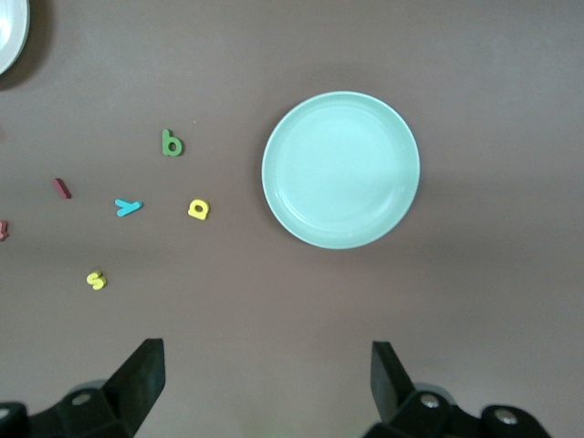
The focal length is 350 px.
Distance and direction, both horizontal and vertical, from the gripper's aim to the blue plate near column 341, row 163?
[A] left by 3in; down by 4in
[B] left by 3in; up by 4in
[C] right by 3in; up by 4in
[D] right by 3in; down by 4in
[C]
23in forward along the gripper axis — would that still leave it short of the blue plate?
[A] No
[B] Yes
[A]
